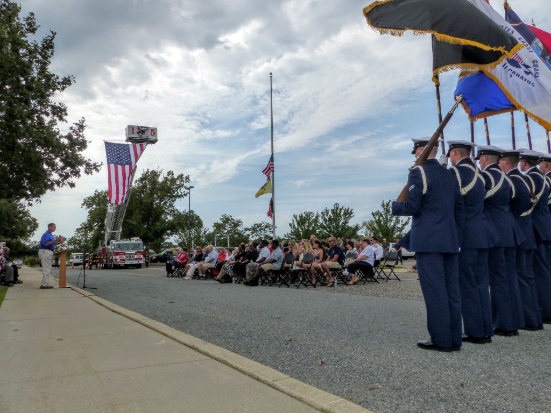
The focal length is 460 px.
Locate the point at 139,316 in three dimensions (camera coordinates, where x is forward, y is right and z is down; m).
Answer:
(7.07, -2.09, 1.69)

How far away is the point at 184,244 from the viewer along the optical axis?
57.8 metres

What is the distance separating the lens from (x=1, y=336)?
5.63 m

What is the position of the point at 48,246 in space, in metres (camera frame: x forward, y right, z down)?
(13.03, -6.41, 1.13)

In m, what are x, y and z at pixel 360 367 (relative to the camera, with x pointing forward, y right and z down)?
(4.05, 0.74, 1.41)

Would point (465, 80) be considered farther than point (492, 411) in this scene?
Yes

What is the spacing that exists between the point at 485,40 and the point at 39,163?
14.7 m

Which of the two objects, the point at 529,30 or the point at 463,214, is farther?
the point at 529,30

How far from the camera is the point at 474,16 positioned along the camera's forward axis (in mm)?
5941

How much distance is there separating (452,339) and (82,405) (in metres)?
3.47

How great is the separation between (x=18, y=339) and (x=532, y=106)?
8.08m

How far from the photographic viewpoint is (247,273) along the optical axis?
14391 mm

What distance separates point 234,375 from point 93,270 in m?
32.7

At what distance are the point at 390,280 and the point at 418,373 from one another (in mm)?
11699

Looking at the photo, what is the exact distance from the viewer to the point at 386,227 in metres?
41.1

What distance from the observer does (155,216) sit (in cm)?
5094

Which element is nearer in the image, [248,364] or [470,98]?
[248,364]

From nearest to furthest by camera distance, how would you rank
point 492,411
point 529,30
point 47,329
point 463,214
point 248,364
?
1. point 492,411
2. point 248,364
3. point 463,214
4. point 47,329
5. point 529,30

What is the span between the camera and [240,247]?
16578 millimetres

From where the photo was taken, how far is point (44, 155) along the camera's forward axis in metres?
16.2

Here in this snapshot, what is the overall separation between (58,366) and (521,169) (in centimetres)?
620

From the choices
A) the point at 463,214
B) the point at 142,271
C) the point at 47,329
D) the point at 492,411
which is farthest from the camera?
the point at 142,271

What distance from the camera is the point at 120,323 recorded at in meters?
6.52
